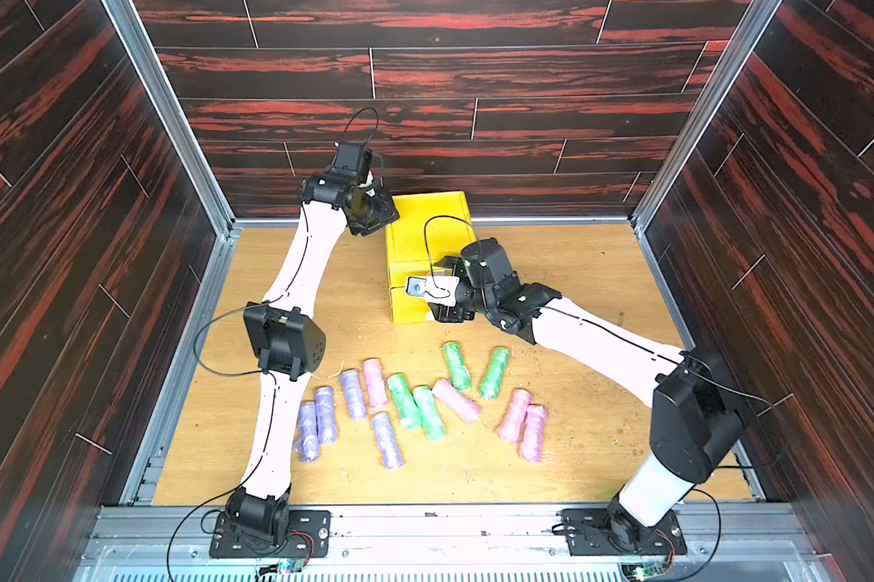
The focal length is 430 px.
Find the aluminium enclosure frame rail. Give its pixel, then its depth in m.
(755, 539), 0.745 m
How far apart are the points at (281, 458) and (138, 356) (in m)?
0.435
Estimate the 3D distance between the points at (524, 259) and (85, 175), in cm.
96.2
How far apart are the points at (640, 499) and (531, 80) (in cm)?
79.4
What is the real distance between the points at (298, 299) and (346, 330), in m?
0.423
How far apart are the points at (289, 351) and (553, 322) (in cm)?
37.7
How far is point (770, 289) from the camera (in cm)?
80.8
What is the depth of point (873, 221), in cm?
62.7
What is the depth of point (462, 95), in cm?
95.4
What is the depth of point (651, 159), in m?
1.098
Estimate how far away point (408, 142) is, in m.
1.049
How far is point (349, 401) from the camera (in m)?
0.895
